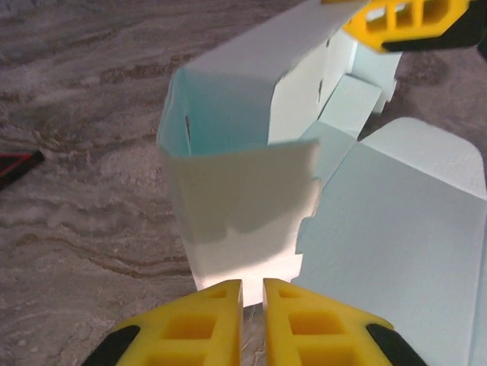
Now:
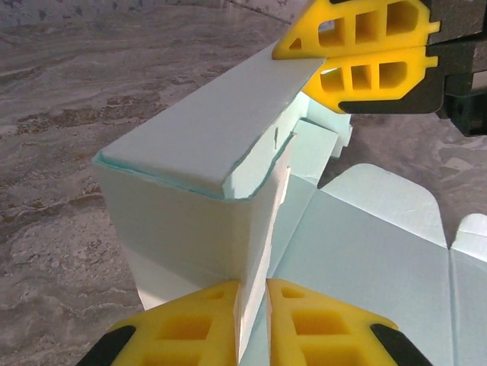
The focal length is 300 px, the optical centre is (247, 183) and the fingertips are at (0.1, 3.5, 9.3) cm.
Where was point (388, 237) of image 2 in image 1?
[425, 186]
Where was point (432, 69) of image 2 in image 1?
[475, 2]
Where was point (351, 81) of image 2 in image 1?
[395, 20]
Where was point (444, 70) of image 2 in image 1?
[485, 3]
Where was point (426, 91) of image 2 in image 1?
[468, 25]
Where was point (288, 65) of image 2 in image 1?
[335, 7]
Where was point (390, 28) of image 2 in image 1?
out of view
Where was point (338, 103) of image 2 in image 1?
[381, 43]
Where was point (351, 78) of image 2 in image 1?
[394, 17]
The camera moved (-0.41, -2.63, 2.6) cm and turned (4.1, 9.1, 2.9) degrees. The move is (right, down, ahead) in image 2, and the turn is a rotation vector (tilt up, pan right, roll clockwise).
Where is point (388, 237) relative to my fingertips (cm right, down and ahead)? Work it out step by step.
In image 1: (425, 186)
Lens distortion: small
With the camera's turn undone = (425, 186) rotated by (-4.1, -9.1, -2.9) degrees = (366, 199)
Disparity in y = 199 - 237 = -38 px
Pixels from centre = 199 - 183 = 16 px
Depth = (focal length · move down - pixels from centre · move ahead) / disparity = (300 · (-2.63) - 16 · 2.6) / (-38) = (-789 - 41.6) / (-38) = -830.6 / (-38) = 21.9 cm
Right of the camera = (x - centre x) · depth / focal length = (388 - 247) · 21.9 / 300 = 10.3 cm
Down from the camera = (y - centre y) · depth / focal length = (237 - 183) · 21.9 / 300 = 3.9 cm
Offset = (right, down, depth) - fingertips = (10.3, 3.9, 21.9) - (0.1, 3.5, 9.3) = (10.2, 0.4, 12.6) cm
Between the fingers? no
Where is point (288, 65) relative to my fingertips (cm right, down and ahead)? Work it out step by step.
In image 1: (335, 7)
Lens distortion: too large to triangulate
Depth by eye ≈ 12.2 cm
Right of the camera = (x - centre x) · depth / focal length = (288 - 247) · 12.2 / 300 = 1.7 cm
Down from the camera = (y - centre y) · depth / focal length = (65 - 183) · 12.2 / 300 = -4.8 cm
Offset = (right, down, depth) - fingertips = (1.7, -4.8, 12.2) - (0.1, 3.5, 9.3) = (1.6, -8.3, 2.9) cm
Between the fingers? no
